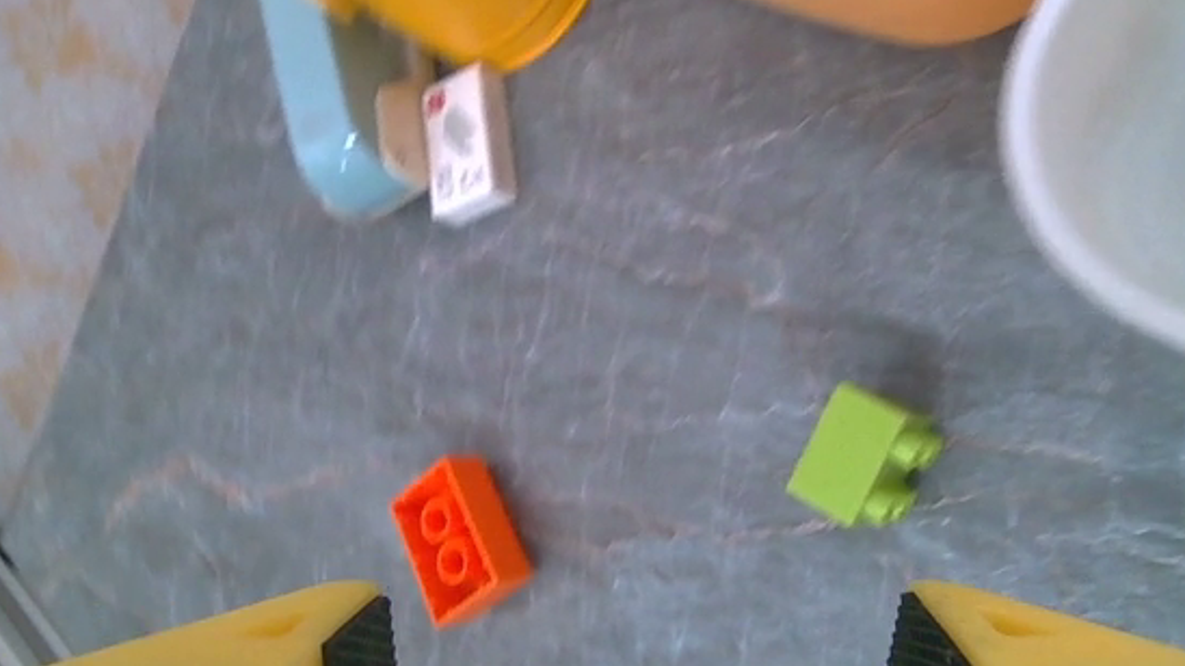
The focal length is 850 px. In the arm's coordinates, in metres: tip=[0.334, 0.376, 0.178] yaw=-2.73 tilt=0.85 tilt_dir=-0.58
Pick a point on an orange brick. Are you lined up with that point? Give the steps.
Orange brick: pixel (459, 539)
Where the gripper would land if it went straight down: (959, 549)
Gap right in the image ≈ -0.157 m
Gap up in the image ≈ 0.001 m
Image right, in the arm's axes = (cos(yaw), sin(yaw)) = (cos(-2.73), sin(-2.73)) = (-0.916, -0.400)
Image up, in the arm's axes = (-sin(yaw), cos(yaw)) = (0.400, -0.916)
Move = gap right × image right + gap up × image up = -0.157 × (-0.916, -0.400) + 0.001 × (0.400, -0.916) = (0.144, 0.062) m
Goal = tip + move = (0.334, 0.376) + (0.144, 0.062) = (0.478, 0.438) m
Distance to move = √(0.144² + 0.062²) = 0.157 m
Lined up (within 0.02 m)? 0.157 ≥ 0.02, so no
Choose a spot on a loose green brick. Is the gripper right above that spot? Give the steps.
Loose green brick: pixel (863, 457)
Where the gripper would land if it went straight down: (959, 549)
Gap right in the image ≈ -0.014 m
Gap up in the image ≈ 0.023 m
Image right, in the arm's axes = (cos(yaw), sin(yaw)) = (cos(-2.73), sin(-2.73)) = (-0.916, -0.400)
Image up, in the arm's axes = (-sin(yaw), cos(yaw)) = (0.400, -0.916)
Move = gap right × image right + gap up × image up = -0.014 × (-0.916, -0.400) + 0.023 × (0.400, -0.916) = (0.022, -0.015) m
Goal = tip + move = (0.334, 0.376) + (0.022, -0.015) = (0.356, 0.361) m
Distance to move = √(0.022² + (-0.015)²) = 0.027 m
Lined up (within 0.02 m)? 0.027 ≥ 0.02, so no
